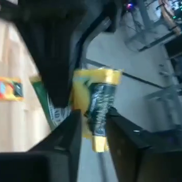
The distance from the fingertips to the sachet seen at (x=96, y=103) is 1.0 cm.
